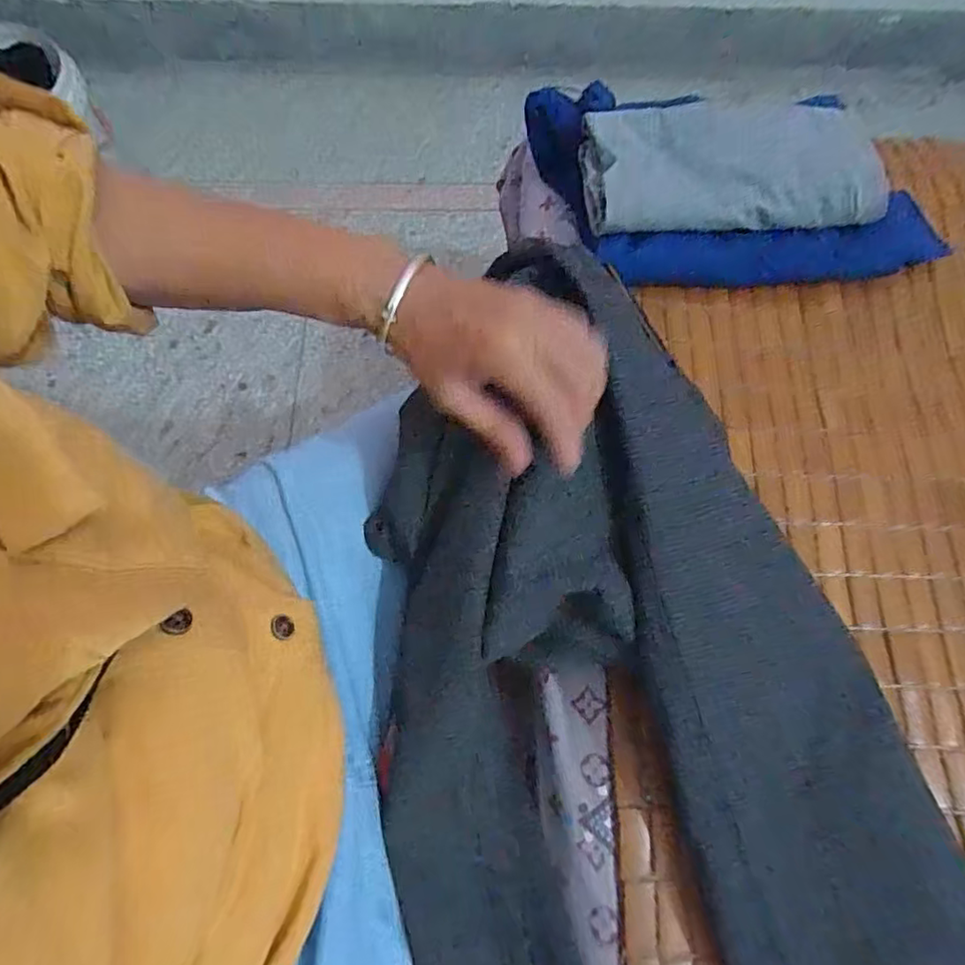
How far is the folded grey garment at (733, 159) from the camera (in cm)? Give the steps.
Opposite edges: (580, 169), (881, 161)
True span ≈ 27.3 cm
Span in the image = √((881 - 580)² + (169 - 161)²) = 301 px
Focal length ≈ 610 px
Depth = focal length · true span / span in the image = 610 · 27.3 / 301 = 55.3 cm
